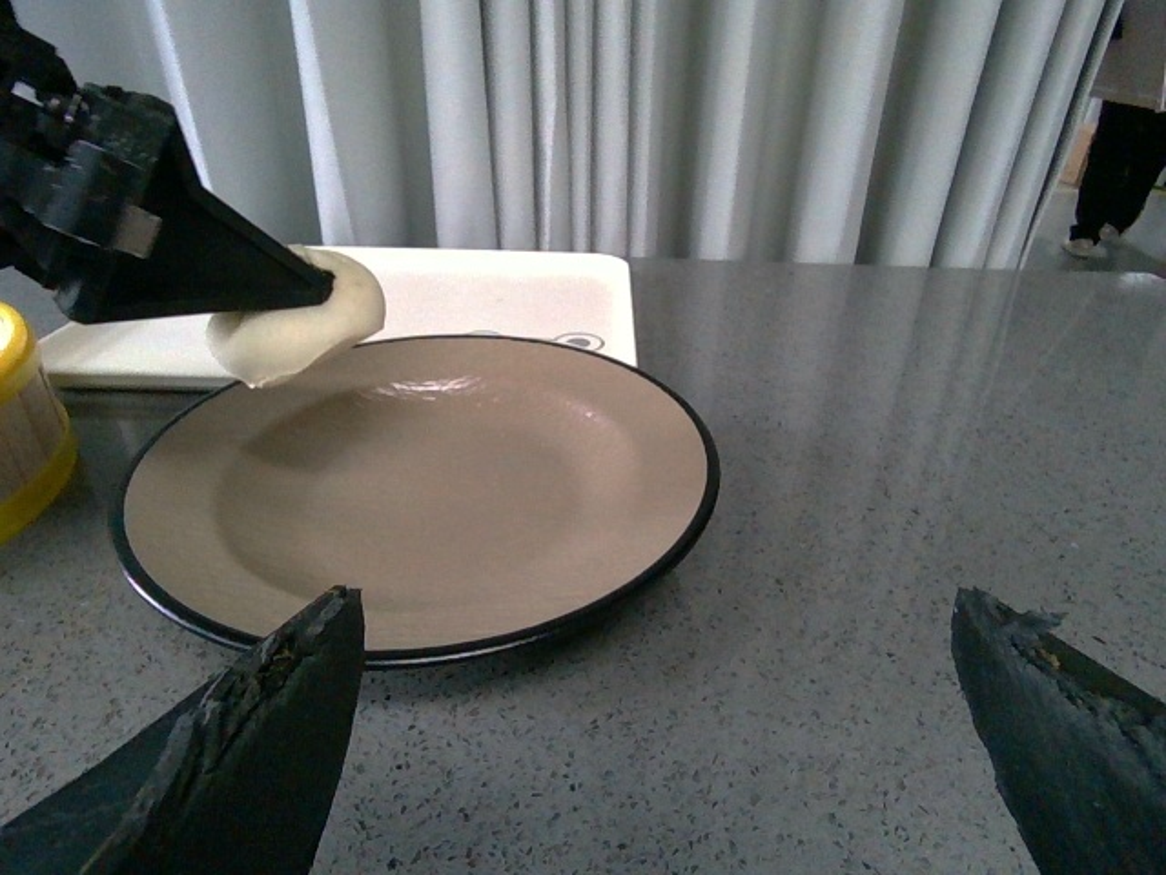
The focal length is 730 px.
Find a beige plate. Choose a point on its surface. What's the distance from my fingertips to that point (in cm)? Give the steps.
Where the fingertips would meet: at (640, 609), depth ≈ 10.0 cm
Beige plate: at (496, 483), depth ≈ 32.4 cm
Ahead = object depth − fingertip depth = 32.4 − 10.0 = 22.4 cm
Right of the fingertips ≈ -4.7 cm
Down from the fingertips ≈ -0.6 cm
Distance = √(ahead² + right² + down²) = √(22.4² + (-4.7)² + (-0.6)²) = 22.9 cm
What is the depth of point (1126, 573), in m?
0.31
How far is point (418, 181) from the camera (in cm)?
70.8
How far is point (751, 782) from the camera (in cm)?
21.8
